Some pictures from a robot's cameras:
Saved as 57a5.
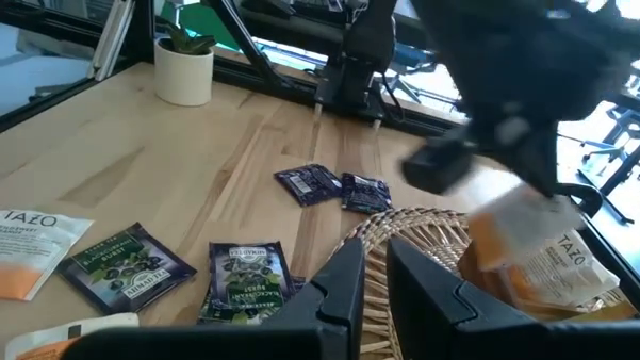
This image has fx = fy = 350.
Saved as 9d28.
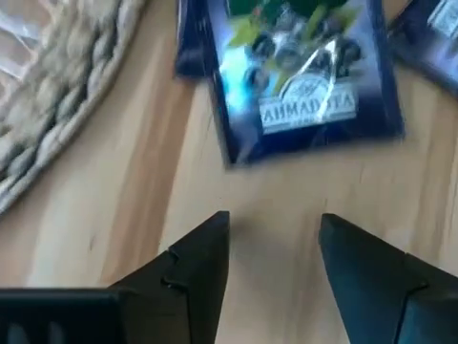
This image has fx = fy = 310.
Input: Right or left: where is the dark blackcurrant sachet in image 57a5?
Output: left
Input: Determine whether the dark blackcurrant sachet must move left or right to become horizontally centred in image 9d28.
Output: left
